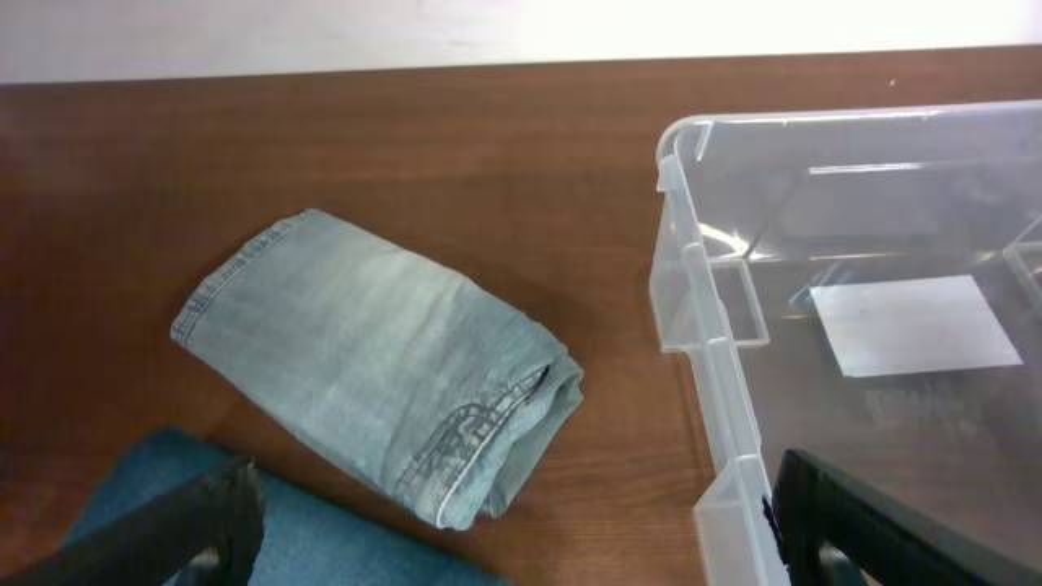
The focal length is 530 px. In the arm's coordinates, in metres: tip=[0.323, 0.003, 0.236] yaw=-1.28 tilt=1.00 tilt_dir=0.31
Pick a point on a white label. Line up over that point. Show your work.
White label: pixel (912, 323)
Where the gripper would land: (532, 571)
Gap right in the picture ≈ 0.273 m
Gap up in the picture ≈ 0.159 m
Picture right, in the arm's axes = (cos(yaw), sin(yaw)) = (cos(-1.28), sin(-1.28)) = (0.287, -0.958)
Picture up, in the arm's axes = (-sin(yaw), cos(yaw)) = (0.958, 0.287)
Move = gap right × picture right + gap up × picture up = 0.273 × (0.287, -0.958) + 0.159 × (0.958, 0.287) = (0.231, -0.216) m
Target = tip + move = (0.323, 0.003) + (0.231, -0.216) = (0.554, -0.213) m
Distance to move = √(0.231² + (-0.216)²) = 0.316 m
Lined up to begin with (within 0.02 m)? 0.316 ≥ 0.02, so no
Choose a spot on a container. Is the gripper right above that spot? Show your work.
Container: pixel (713, 352)
Where the gripper would land: (532, 571)
Gap right in the picture ≈ 0.081 m
Gap up in the picture ≈ 0.078 m
Picture right, in the arm's axes = (cos(yaw), sin(yaw)) = (cos(-1.28), sin(-1.28)) = (0.287, -0.958)
Picture up, in the arm's axes = (-sin(yaw), cos(yaw)) = (0.958, 0.287)
Move = gap right × picture right + gap up × picture up = 0.081 × (0.287, -0.958) + 0.078 × (0.958, 0.287) = (0.098, -0.055) m
Target = tip + move = (0.323, 0.003) + (0.098, -0.055) = (0.421, -0.052) m
Distance to move = √(0.098² + (-0.055)²) = 0.112 m
Lined up (within 0.02 m)? 0.112 ≥ 0.02, so no
